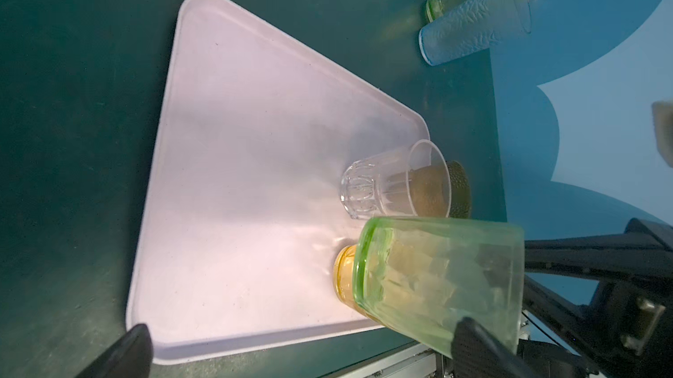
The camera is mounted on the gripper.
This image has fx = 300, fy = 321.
Query: I need the approach-axis distance from the fingertips to the tray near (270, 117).
A) 395 mm
B) 57 mm
C) 207 mm
D) 108 mm
Result: C) 207 mm
Query: Are you pointing at the tray closely enough that the miss is under 50 mm?
A) No
B) Yes
Result: B) Yes
